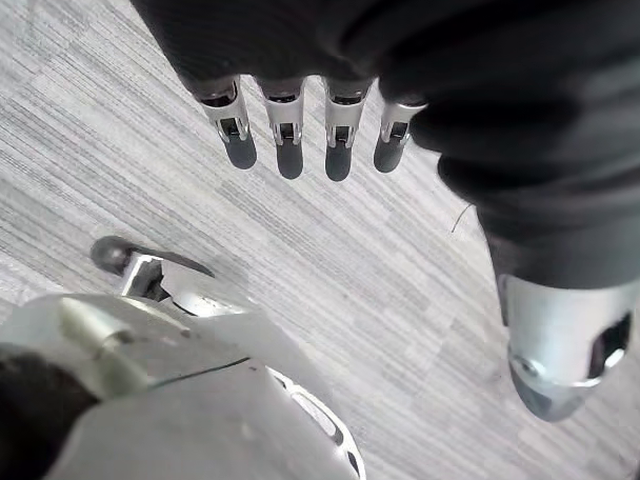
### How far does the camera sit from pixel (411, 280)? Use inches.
Somewhere near 29.3in.

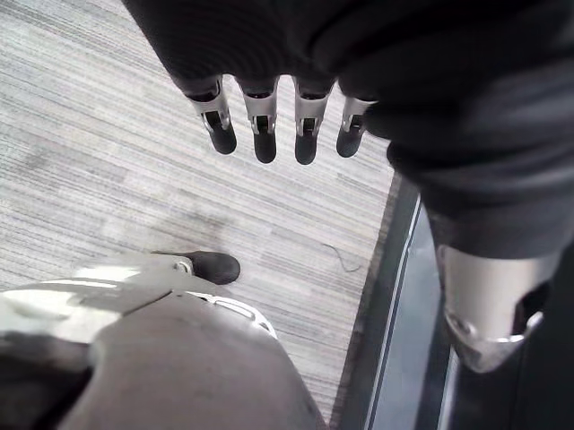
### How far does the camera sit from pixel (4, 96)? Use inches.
Somewhere near 19.6in.

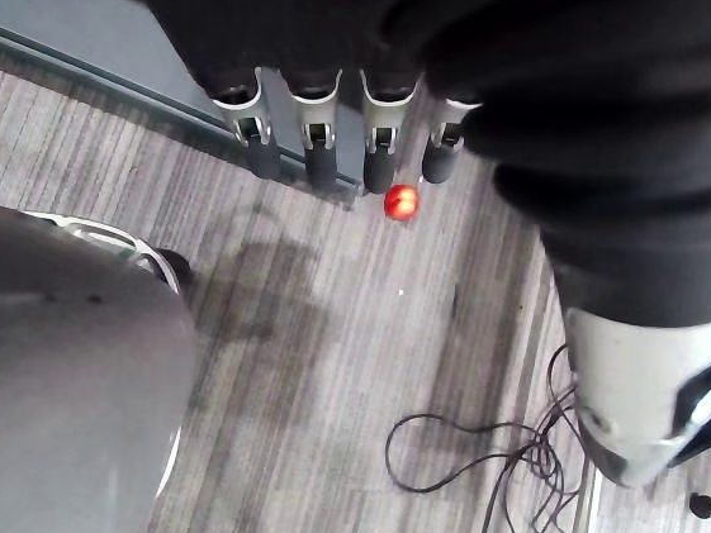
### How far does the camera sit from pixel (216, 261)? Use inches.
Somewhere near 23.1in.

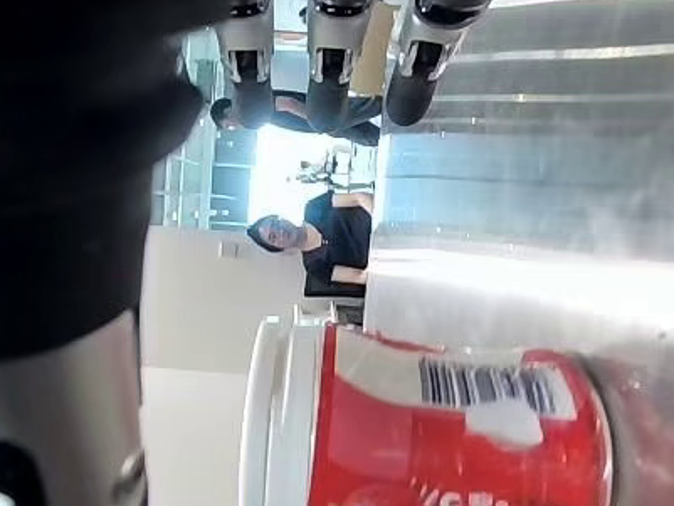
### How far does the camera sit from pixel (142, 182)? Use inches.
Somewhere near 2.3in.

